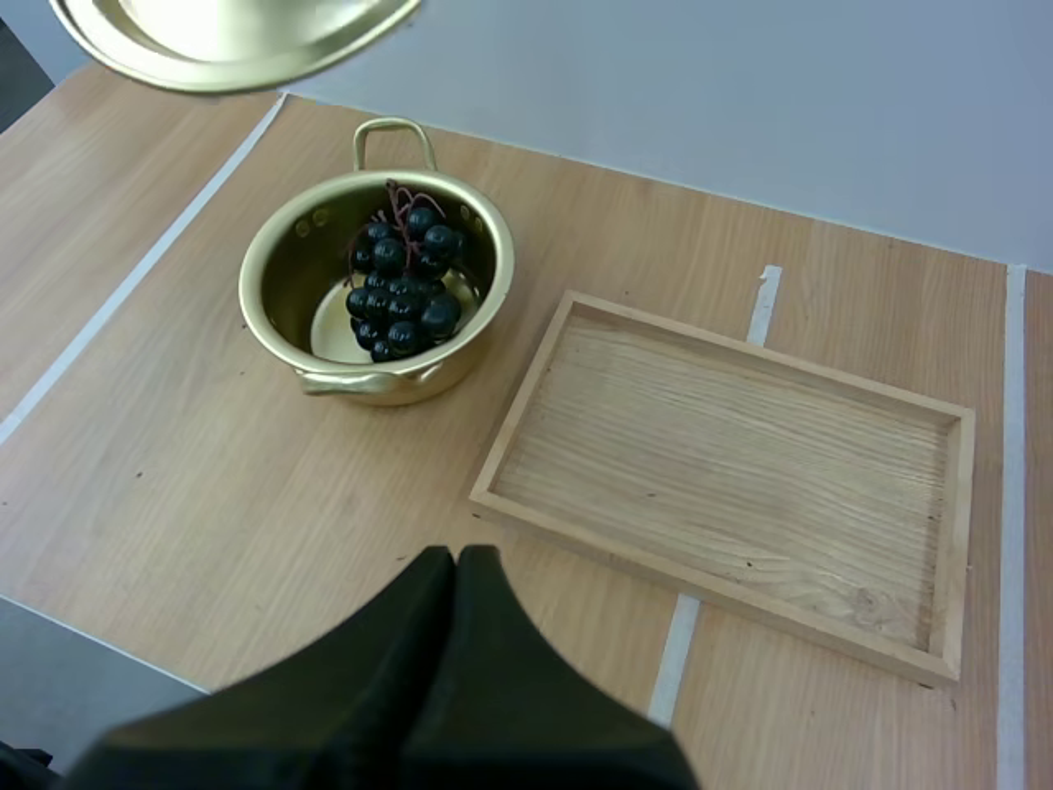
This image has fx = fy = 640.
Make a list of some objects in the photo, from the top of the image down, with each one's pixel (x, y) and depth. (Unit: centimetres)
gold metal pot: [292, 290], 42.2 cm
wooden tray: [828, 507], 36.7 cm

